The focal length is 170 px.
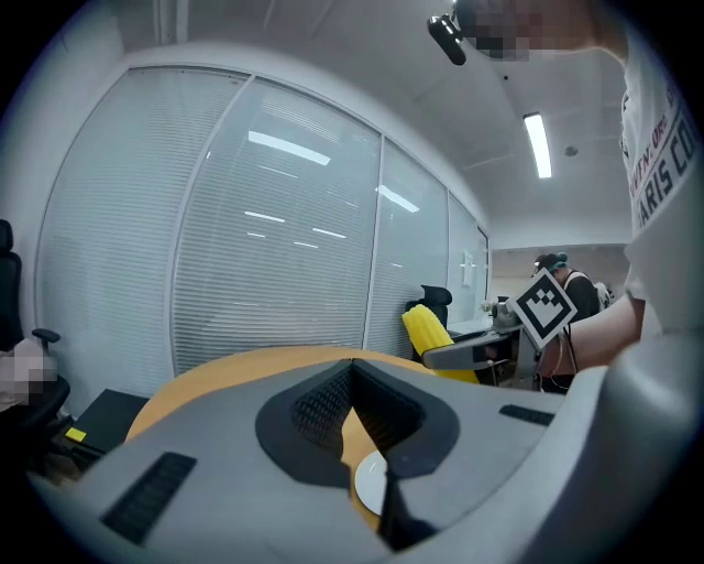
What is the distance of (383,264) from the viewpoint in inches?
44.51

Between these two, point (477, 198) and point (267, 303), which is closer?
point (267, 303)

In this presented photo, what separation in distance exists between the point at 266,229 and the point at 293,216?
0.153 meters

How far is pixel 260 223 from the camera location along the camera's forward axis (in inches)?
28.10

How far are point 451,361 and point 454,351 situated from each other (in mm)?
13

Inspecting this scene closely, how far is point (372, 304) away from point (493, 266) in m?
3.736

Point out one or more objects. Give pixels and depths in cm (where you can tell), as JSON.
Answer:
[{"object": "corn cob", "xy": [428, 329], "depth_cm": 20.8}, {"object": "plate", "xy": [369, 485]}]

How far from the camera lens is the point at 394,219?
3.891 feet

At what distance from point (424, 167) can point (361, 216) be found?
1.076 m

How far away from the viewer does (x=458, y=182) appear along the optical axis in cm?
192.6

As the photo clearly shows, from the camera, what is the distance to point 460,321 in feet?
6.301

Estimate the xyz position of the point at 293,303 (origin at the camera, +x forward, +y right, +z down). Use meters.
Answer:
(0.814, -0.299, 0.119)

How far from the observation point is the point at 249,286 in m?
0.699

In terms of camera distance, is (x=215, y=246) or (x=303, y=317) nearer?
(x=215, y=246)

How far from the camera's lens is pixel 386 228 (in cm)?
114.0

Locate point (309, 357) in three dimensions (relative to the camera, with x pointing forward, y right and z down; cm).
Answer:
(70.5, -19.2, 35.3)

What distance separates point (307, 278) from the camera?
85.3 cm

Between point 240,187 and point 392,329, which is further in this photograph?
point 392,329
